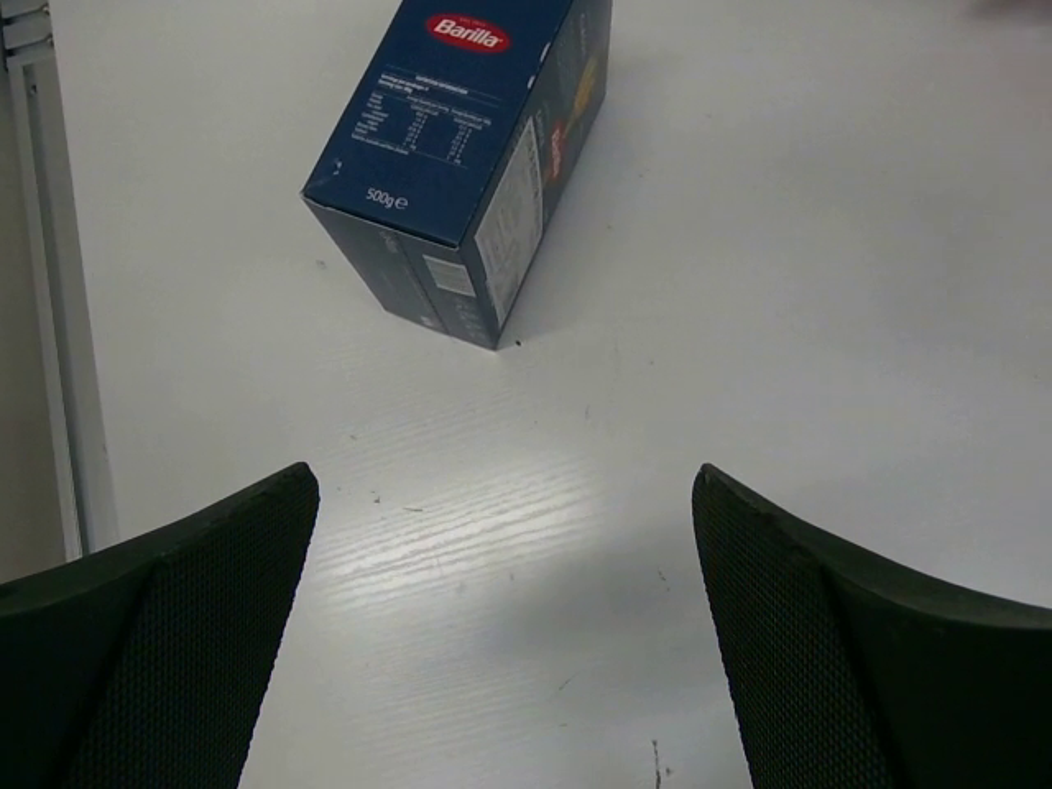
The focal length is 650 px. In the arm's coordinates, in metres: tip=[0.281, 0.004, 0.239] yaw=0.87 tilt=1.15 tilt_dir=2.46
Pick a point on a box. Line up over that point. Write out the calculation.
Box: at (436, 184)
Spot straight below the gripper: (535, 535)
Gap right in the image: about -0.037 m
Gap up in the image: about 0.137 m
Image right, in the arm's axes = (cos(yaw), sin(yaw)) = (cos(0.87), sin(0.87)) = (0.645, 0.764)
Image up, in the arm's axes = (-sin(yaw), cos(yaw)) = (-0.764, 0.645)
Move = gap right * image right + gap up * image up = -0.037 * (0.645, 0.764) + 0.137 * (-0.764, 0.645) = (-0.129, 0.060) m
Target = tip + move = (0.281, 0.004) + (-0.129, 0.060) = (0.152, 0.064) m
Distance to move = sqrt((-0.129)^2 + 0.060^2) = 0.142 m
Already lined up (within 0.02 m)? 0.142 >= 0.02, so no
